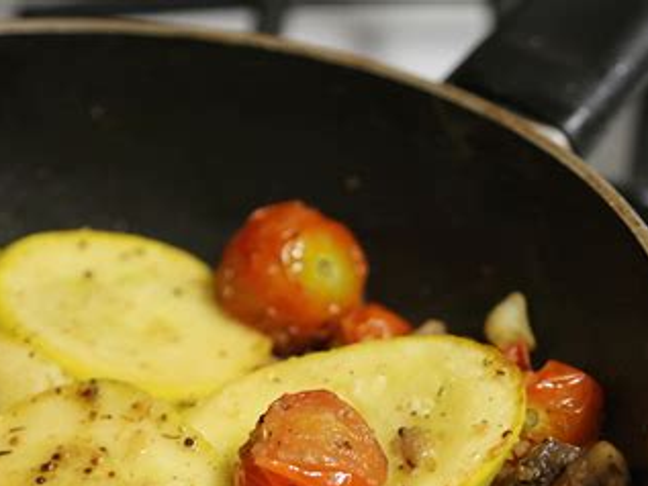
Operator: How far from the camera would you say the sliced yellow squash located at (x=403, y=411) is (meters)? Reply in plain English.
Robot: 0.370 m, roughly.
